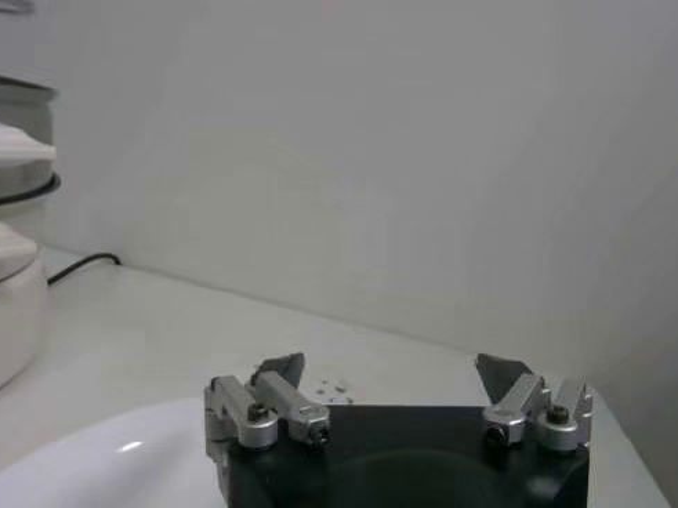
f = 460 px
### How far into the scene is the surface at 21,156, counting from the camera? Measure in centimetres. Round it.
28 centimetres

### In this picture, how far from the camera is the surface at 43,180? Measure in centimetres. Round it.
36 centimetres

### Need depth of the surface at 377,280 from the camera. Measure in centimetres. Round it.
54 centimetres

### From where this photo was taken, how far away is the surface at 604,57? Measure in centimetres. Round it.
43 centimetres

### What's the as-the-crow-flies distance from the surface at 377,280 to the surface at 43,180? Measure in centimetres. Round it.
34 centimetres

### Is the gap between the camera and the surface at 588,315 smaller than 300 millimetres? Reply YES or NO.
NO

